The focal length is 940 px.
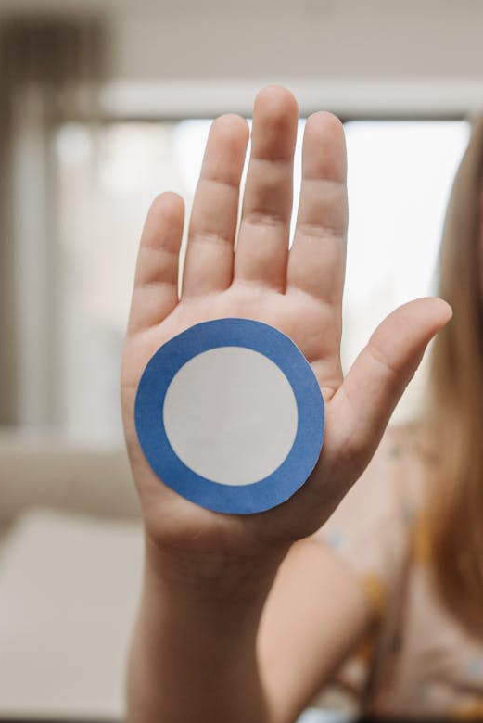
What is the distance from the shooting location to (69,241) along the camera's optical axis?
490 cm

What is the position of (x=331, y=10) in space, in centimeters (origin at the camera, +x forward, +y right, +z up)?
(472, 45, 173)

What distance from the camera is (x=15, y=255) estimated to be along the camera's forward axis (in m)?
4.87

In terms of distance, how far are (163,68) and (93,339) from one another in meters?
1.45

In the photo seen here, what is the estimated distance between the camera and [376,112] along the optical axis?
4982 mm

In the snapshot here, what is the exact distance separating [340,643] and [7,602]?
84cm

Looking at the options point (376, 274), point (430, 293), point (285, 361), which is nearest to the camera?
point (285, 361)

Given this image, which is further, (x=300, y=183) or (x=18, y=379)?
(x=18, y=379)

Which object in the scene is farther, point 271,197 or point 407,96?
point 407,96

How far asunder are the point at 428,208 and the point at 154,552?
12.6 ft

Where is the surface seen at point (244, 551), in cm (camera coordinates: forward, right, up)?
(38, 0, -8)

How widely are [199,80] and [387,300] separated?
162cm

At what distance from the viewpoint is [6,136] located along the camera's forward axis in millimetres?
4841

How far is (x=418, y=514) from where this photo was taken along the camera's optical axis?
878 millimetres

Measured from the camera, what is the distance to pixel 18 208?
487 cm

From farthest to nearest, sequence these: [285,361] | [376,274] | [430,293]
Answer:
[376,274] → [430,293] → [285,361]

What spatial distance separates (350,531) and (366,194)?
342 cm

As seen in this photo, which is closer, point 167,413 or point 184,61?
point 167,413

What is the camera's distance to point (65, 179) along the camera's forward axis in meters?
4.92

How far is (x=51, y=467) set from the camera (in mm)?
1884

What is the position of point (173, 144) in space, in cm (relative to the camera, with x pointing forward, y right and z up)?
(508, -36, 115)

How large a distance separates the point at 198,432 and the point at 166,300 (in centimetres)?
6

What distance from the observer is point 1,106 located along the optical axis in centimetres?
484
